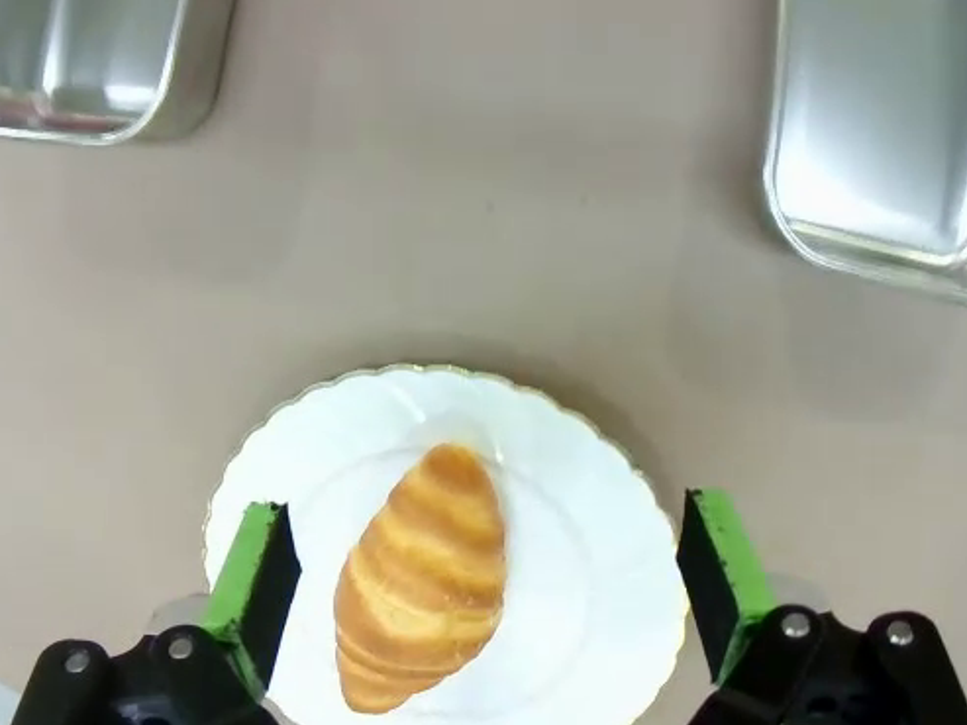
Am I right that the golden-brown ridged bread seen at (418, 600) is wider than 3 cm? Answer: yes
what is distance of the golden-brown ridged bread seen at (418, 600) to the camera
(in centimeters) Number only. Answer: 26.5
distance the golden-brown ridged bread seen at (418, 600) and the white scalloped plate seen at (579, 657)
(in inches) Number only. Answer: 3.4
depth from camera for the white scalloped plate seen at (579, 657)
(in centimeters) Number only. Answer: 29.3
